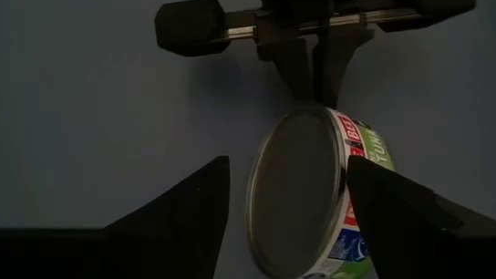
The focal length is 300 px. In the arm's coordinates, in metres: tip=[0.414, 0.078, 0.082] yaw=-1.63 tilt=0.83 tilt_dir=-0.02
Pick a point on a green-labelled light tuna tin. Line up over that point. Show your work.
Green-labelled light tuna tin: pixel (307, 243)
Spot straight below the gripper: (282, 210)
Error right in the picture ≈ 0.007 m
Error up in the picture ≈ -0.025 m
Picture right, in the arm's axes = (cos(yaw), sin(yaw)) = (cos(-1.63), sin(-1.63)) = (-0.059, -0.998)
Picture up, in the arm's axes = (-sin(yaw), cos(yaw)) = (0.998, -0.059)
Move = error right * picture right + error up * picture up = 0.007 * (-0.059, -0.998) + (-0.025) * (0.998, -0.059) = (-0.025, -0.006) m
New position = tip + move = (0.414, 0.078) + (-0.025, -0.006) = (0.389, 0.072) m
Length of the move = sqrt((-0.025)^2 + (-0.006)^2) = 0.026 m
Lined up before moving (within 0.02 m)? 0.026 >= 0.02, so no
